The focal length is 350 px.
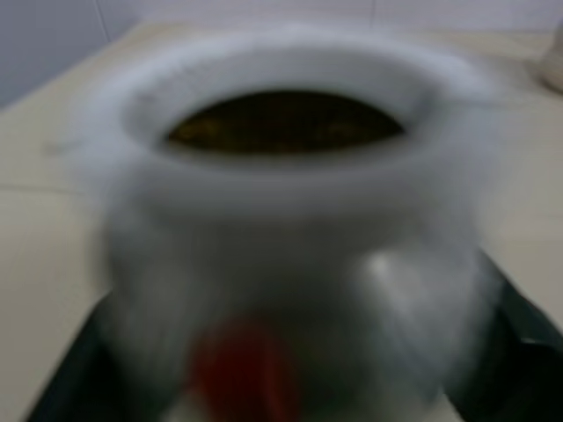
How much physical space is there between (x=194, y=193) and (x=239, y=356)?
0.029 metres

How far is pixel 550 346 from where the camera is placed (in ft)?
0.195

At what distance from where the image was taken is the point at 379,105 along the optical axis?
81mm

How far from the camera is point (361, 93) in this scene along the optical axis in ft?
0.268

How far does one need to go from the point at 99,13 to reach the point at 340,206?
654 millimetres

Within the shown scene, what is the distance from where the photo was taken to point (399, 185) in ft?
0.198

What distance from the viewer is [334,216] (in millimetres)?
60

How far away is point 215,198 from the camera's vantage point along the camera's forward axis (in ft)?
0.184

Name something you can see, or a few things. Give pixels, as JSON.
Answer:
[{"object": "jar", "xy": [290, 263]}]

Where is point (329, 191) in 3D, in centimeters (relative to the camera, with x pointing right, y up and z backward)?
(0.8, 0.4, -6.0)

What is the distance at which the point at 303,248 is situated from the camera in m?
0.061

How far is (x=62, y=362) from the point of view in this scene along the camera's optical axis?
2.45 inches

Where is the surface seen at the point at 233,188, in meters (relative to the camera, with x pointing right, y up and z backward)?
(-0.008, 0.004, -0.056)

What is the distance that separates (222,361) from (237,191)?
29 millimetres

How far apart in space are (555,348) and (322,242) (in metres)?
0.044
